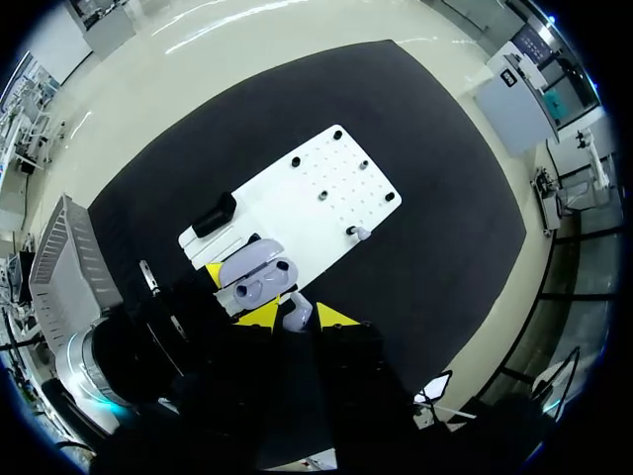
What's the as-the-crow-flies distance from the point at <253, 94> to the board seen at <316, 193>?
~21.4 centimeters.

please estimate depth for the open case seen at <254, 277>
~13.5 centimeters.

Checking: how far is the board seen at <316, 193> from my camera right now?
~28.1 centimeters.

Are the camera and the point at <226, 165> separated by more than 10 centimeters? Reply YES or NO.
YES.

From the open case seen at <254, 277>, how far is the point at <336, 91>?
~34.9 centimeters.

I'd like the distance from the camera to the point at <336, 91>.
~31.5 centimeters.

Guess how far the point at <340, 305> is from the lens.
~26.9 centimeters.

